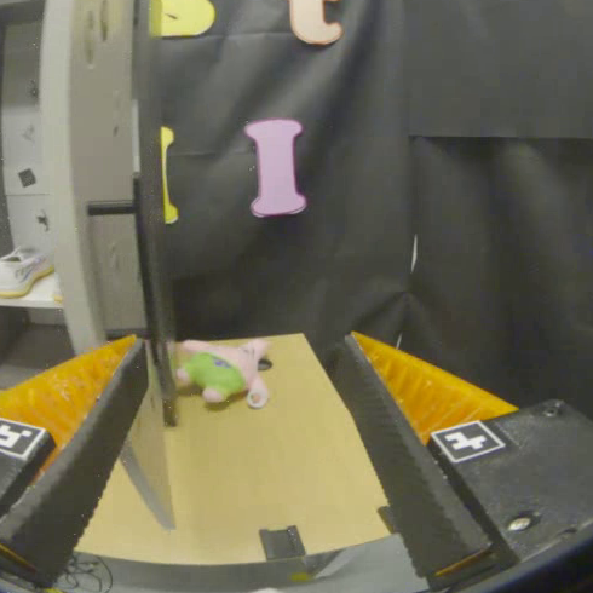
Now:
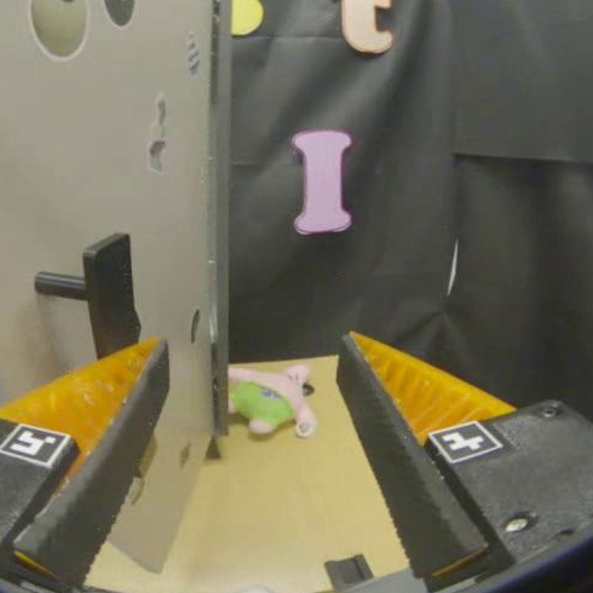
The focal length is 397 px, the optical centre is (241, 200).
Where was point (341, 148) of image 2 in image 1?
[292, 135]
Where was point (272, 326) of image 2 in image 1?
[235, 306]
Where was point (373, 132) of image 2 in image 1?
[324, 118]
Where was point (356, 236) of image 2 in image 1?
[313, 218]
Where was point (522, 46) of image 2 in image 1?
[466, 27]
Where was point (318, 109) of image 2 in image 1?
[270, 99]
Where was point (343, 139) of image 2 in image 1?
[293, 127]
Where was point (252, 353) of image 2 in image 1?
[215, 333]
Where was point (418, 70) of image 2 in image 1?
[370, 58]
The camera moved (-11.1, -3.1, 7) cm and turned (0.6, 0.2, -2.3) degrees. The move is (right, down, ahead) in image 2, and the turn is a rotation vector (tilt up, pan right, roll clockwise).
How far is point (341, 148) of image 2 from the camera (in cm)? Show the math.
Same point in image 1: (292, 135)
Lens distortion: too large to triangulate
Depth by eye ≈ 98.7 cm
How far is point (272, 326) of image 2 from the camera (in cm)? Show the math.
Same point in image 1: (235, 306)
Lens distortion: too large to triangulate
Depth by eye ≈ 104.9 cm
